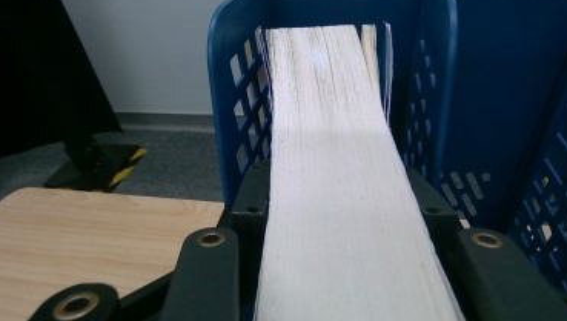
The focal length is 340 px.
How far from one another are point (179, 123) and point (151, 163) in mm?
268

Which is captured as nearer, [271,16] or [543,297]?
[543,297]

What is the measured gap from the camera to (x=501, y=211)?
0.243 meters

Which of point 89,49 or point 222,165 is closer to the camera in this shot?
point 222,165

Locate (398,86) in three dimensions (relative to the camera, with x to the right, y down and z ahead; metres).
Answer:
(0.071, -0.045, 0.201)

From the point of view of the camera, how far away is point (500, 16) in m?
0.167

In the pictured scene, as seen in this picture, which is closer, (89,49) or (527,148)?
(527,148)

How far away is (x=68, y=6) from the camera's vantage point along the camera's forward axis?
4.546 ft

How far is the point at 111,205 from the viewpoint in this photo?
458 millimetres

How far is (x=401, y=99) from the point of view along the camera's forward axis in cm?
20.5

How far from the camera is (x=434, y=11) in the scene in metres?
0.132

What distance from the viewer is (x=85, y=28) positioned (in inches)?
56.46

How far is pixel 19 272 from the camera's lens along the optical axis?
1.276 ft

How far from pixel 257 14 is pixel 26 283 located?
398 millimetres

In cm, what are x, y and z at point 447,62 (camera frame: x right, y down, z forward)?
(5.3, -3.2, 10.6)

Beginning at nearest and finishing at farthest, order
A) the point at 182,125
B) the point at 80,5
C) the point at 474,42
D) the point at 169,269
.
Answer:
the point at 474,42
the point at 169,269
the point at 80,5
the point at 182,125

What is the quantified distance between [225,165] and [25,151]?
1.691 meters

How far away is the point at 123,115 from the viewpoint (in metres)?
1.705

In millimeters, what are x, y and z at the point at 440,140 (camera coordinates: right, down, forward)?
(51, -6, 106)

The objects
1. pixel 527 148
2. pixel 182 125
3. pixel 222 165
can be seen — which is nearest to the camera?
pixel 222 165

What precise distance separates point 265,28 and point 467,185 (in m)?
0.181

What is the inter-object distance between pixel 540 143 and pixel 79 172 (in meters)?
1.645
